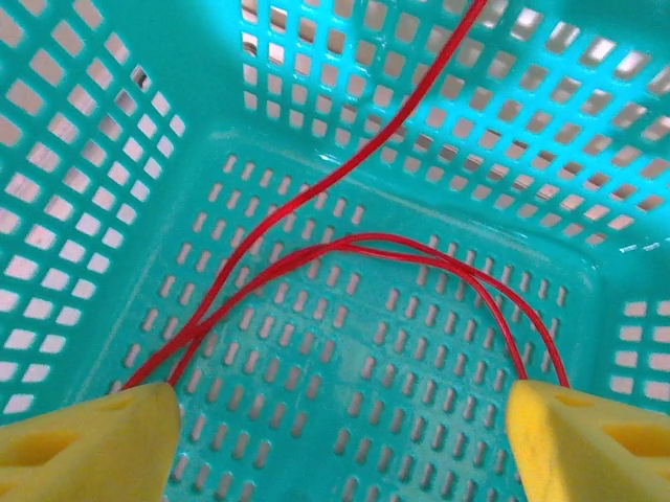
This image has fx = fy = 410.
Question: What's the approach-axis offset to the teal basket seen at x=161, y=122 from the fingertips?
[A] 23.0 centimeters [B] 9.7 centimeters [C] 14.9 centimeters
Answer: [B]

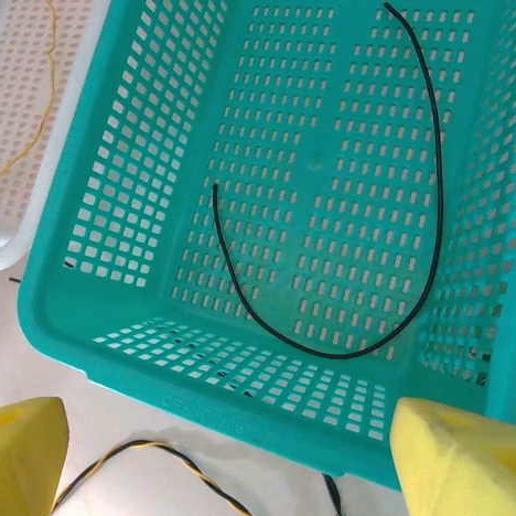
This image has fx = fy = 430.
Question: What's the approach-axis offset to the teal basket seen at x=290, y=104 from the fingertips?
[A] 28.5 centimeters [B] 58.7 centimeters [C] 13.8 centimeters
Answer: [A]

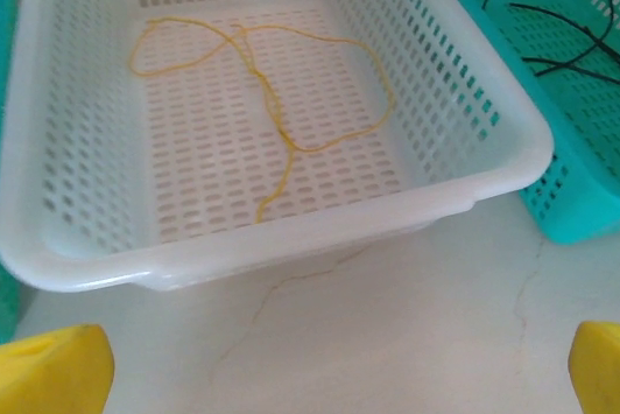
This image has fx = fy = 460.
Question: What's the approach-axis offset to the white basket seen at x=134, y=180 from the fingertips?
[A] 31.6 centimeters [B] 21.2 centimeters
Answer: [B]

